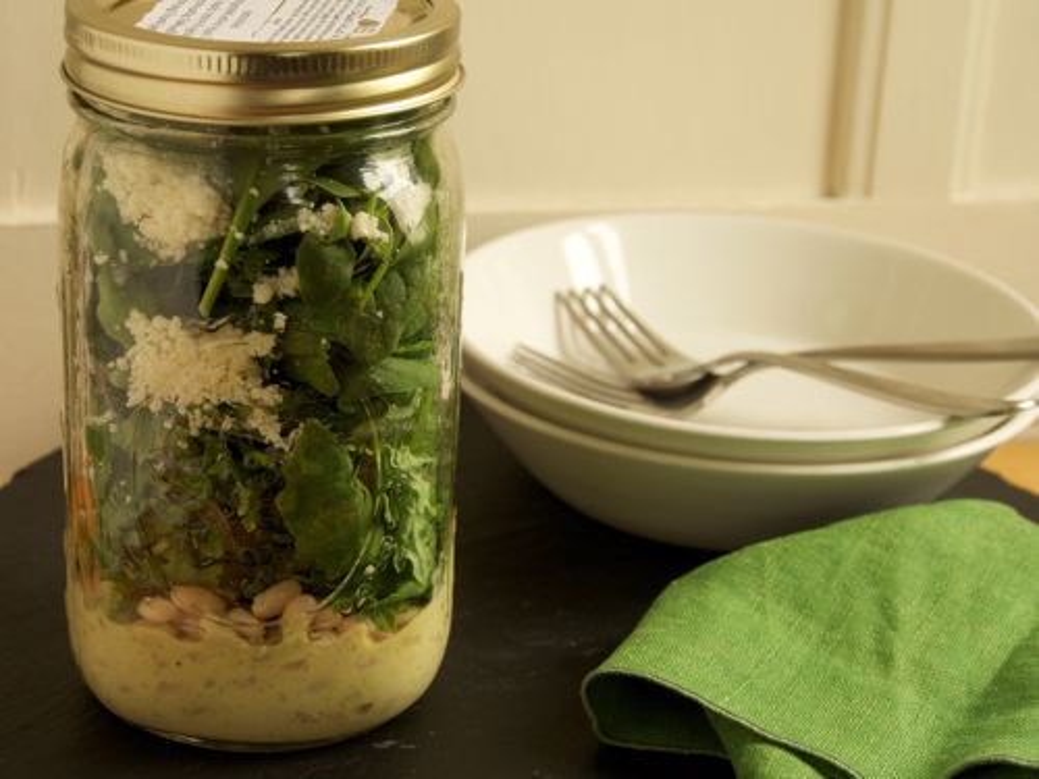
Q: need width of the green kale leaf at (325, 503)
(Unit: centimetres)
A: Just about 2.2cm.
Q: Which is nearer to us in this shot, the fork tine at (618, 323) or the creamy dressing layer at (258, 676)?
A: The creamy dressing layer.
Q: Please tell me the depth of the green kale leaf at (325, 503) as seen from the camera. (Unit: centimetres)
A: Close to 67.2cm.
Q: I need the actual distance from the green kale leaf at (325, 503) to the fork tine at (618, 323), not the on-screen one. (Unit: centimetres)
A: Looks like 27.3cm.
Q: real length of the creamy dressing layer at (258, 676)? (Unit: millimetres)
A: Roughly 88mm at its longest.
